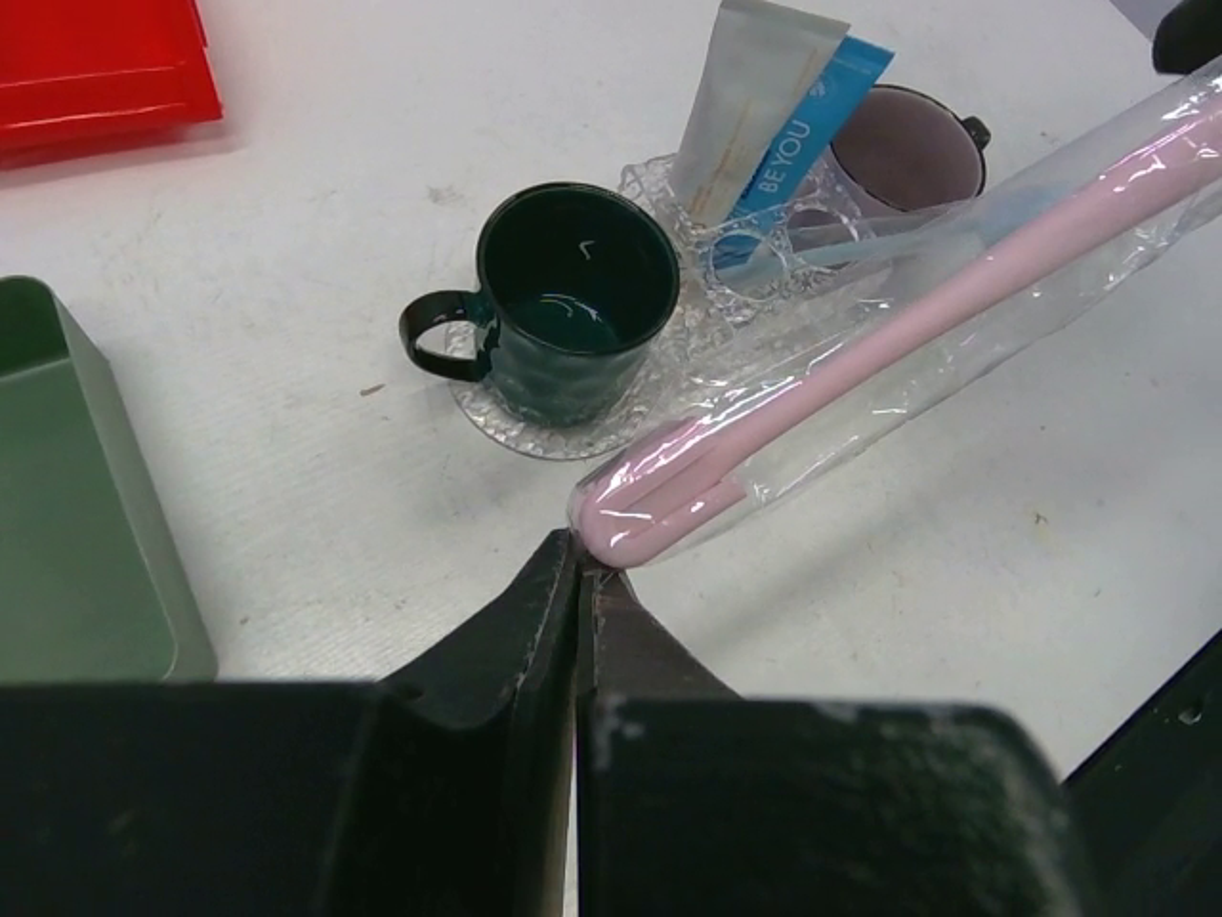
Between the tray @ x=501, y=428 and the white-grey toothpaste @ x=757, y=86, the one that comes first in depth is the white-grey toothpaste.
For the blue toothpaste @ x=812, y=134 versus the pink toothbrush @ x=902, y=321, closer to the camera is the pink toothbrush.
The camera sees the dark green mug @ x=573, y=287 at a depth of 15 inches.
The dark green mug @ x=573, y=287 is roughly 3 inches across.
